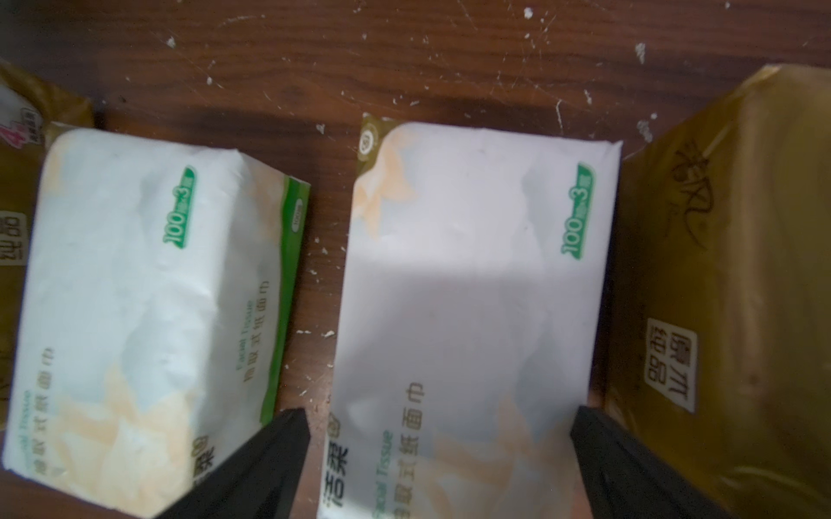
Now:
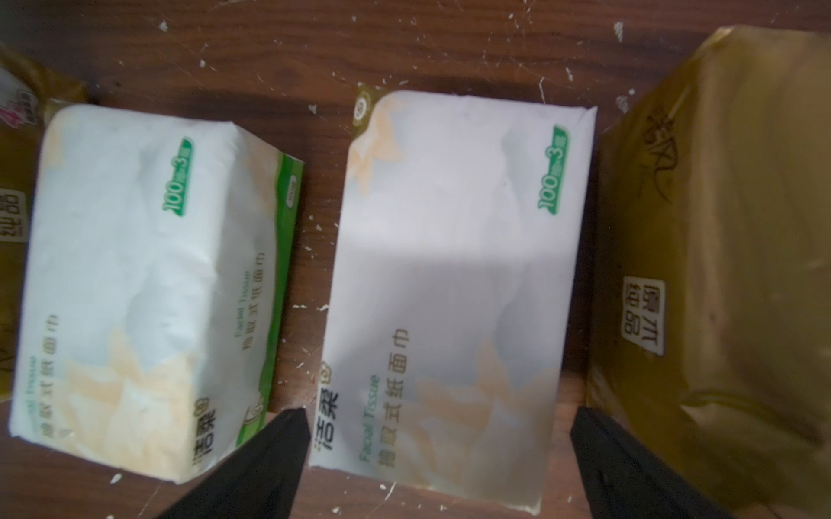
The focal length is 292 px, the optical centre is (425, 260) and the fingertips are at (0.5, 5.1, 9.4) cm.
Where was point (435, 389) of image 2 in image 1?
[453, 446]
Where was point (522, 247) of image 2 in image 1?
[544, 294]
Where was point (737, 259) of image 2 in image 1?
[784, 320]
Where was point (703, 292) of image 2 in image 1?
[743, 352]
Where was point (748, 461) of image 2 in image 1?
out of view
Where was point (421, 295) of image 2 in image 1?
[434, 342]
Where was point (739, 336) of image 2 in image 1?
[785, 405]
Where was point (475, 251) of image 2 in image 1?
[494, 296]
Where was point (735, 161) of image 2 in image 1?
[782, 212]
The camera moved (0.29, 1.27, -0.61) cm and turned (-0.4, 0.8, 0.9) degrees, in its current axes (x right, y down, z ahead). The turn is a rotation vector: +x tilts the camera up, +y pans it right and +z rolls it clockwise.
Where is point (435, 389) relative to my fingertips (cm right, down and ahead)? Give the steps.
Same point in image 1: (453, 446)
Lens distortion: small
Without the rotation = (453, 446) rotated by (0.4, -0.8, -0.9) degrees = (452, 442)
Disparity in y = 442 - 389 = 53 px
Pixels from centre = 442 - 260 = 182 px
Depth = (focal length × move down - pixels from centre × move ahead) / disparity = (292 × 1.27 - 182 × (-0.61)) / 53 = (370.84 - (-111.02)) / 53 = 481.86 / 53 = 9.1 cm
Right of the camera ≈ 0.3 cm
Down from the camera ≈ 3.8 cm
From the fingertips = (right, down, depth) - fingertips = (0.3, 3.8, 9.1) - (0.5, 5.1, 9.4) = (-0.2, -1.3, -0.3) cm
Between the fingers? maybe
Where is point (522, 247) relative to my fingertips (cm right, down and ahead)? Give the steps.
Same point in image 1: (544, 294)
Lens distortion: small
Without the rotation = (544, 294) rotated by (0.4, -0.8, -0.9) degrees = (540, 290)
Disparity in y = 290 - 247 = 43 px
Pixels from centre = 290 - 260 = 30 px
Depth = (focal length × move down - pixels from centre × move ahead) / disparity = (292 × 1.27 - 30 × (-0.61)) / 43 = (370.84 - (-18.3)) / 43 = 389.14 / 43 = 9.0 cm
Right of the camera = (x - centre x) × depth / focal length = (522 - 425) × 9.0 / 292 = 3.0 cm
Down from the camera = (y - centre y) × depth / focal length = (247 - 260) × 9.0 / 292 = -0.4 cm
From the fingertips = (right, down, depth) - fingertips = (3.0, -0.4, 9.0) - (0.5, 5.1, 9.4) = (2.5, -5.5, -0.4) cm
Between the fingers? no
